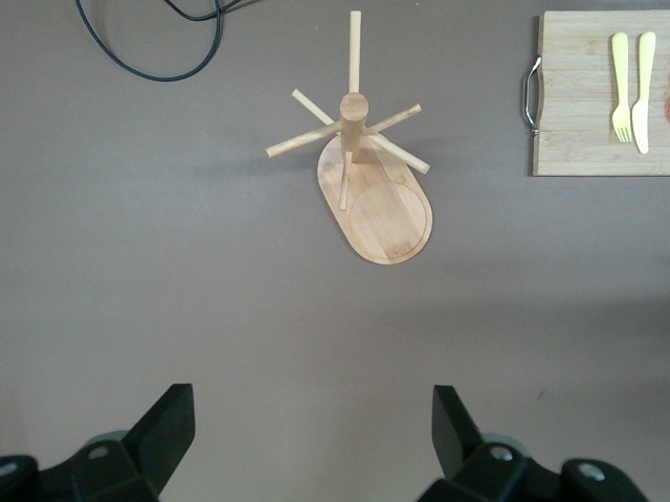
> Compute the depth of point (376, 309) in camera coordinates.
65.5 cm
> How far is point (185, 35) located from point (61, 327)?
50.9 cm
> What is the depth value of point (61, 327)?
65.9 cm
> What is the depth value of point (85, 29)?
61.4 cm
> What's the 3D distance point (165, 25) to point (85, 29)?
12.3 cm
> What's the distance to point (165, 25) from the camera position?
61.3 cm
